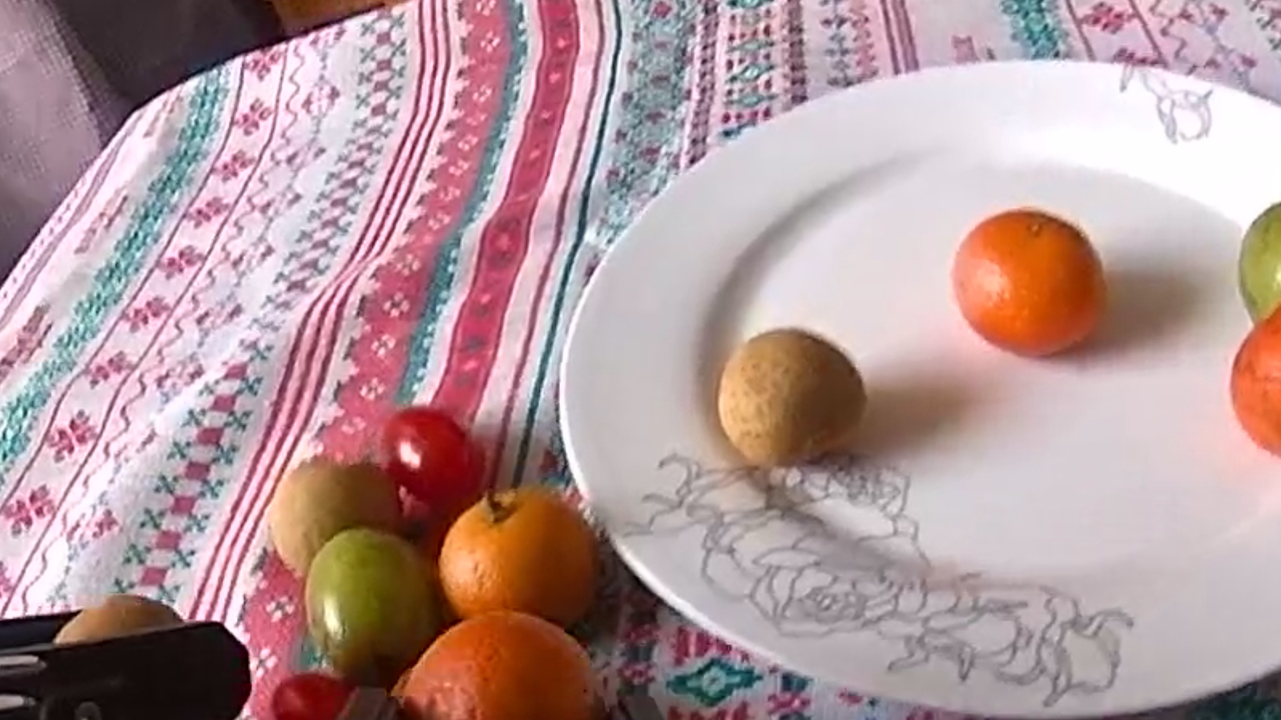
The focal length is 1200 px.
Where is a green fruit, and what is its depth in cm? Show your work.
Position in the image: (371, 602)
Opposite edges: (303, 606), (440, 606)
Apparent size = 440 - 303 = 137 px
Real size: about 2.7 cm
Depth = focal length * real size / apparent size = 1200 * 2.7 / 137 = 23.6 cm
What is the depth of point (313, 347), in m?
0.32
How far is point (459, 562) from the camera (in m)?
0.23
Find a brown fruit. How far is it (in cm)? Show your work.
Position in the image: (791, 398)
Opposite edges: (719, 417), (860, 375)
Apparent size = sqrt((860 - 719)^2 + (417 - 375)^2) = 147 px
Real size: about 2.9 cm
Depth = focal length * real size / apparent size = 1200 * 2.9 / 147 = 23.7 cm
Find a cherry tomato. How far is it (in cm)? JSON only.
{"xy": [435, 454], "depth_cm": 25.9}
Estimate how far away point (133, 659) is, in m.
0.17
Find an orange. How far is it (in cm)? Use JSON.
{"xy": [502, 719], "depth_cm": 13.9}
